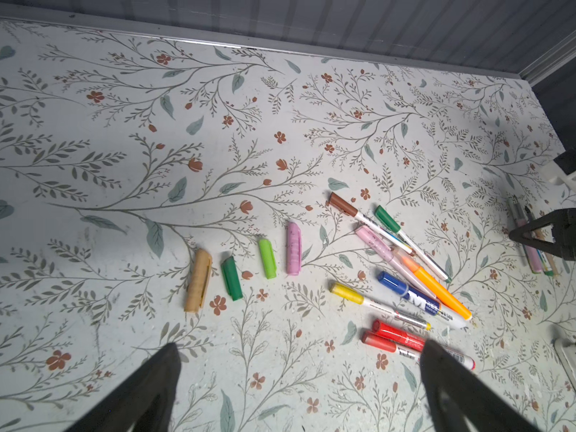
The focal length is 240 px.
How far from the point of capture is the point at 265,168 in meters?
0.314

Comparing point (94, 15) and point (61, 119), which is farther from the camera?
point (94, 15)

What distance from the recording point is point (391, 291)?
310 mm

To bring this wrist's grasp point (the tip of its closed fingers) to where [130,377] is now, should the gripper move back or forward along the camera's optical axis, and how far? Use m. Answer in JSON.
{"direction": "back", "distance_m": 0.017}

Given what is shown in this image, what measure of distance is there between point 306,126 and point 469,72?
1.573ft

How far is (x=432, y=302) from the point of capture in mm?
301

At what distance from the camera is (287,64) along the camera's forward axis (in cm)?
38.0

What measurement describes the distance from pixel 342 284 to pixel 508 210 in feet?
1.220

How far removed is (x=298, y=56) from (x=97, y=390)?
1.494 ft

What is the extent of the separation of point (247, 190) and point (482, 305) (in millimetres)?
371

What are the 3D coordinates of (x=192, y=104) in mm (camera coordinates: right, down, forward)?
(-120, -132, 313)

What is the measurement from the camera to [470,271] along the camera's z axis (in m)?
0.357

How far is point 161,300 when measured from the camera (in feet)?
0.788

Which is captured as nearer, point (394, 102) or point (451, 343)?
point (451, 343)

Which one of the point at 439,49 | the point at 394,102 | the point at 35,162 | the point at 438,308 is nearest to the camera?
the point at 35,162

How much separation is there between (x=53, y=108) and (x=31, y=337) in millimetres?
210

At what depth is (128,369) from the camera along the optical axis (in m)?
0.218

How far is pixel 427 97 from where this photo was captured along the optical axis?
0.458m

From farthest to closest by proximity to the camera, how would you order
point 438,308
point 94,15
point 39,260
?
1. point 94,15
2. point 438,308
3. point 39,260

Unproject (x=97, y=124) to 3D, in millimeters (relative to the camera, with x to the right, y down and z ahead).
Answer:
(-206, -93, 274)

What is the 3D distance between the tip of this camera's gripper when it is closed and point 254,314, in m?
0.175

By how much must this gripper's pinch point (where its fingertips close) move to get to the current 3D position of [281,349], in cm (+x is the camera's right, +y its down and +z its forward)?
(-0.9, 8.0, 16.1)

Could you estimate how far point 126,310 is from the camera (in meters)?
0.230

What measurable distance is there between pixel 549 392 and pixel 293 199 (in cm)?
44.9

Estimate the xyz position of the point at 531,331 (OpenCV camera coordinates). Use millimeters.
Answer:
(375, 166, 354)

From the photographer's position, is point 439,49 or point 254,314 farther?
point 439,49

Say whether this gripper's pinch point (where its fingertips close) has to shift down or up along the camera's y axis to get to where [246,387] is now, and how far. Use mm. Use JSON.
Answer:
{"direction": "down", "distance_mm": 104}
